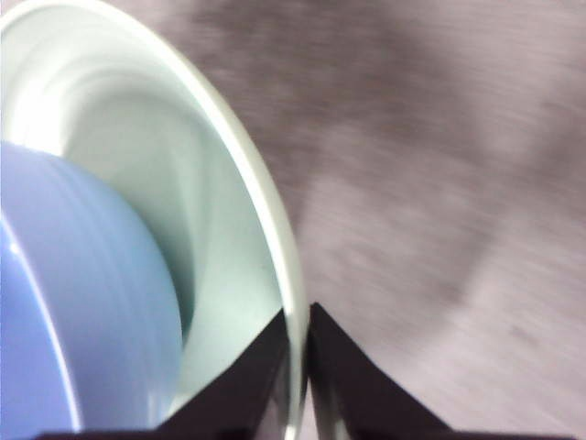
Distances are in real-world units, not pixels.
The distance separating the spot at 37,326 and the spot at 171,315 is roughly 3.8 centimeters.
Seen from the camera, the spot at 123,377 lies at a depth of 10.8 centimeters.
The depth of the spot at 250,21 is 20.2 centimeters.
From the camera's viewpoint, the farther of the spot at 441,362 and the spot at 37,326 is the spot at 441,362.
In camera coordinates, the spot at 171,315 has a depth of 13.3 centimeters.
Of the spot at 70,136 and the spot at 274,152, the one with the larger depth is the spot at 274,152.
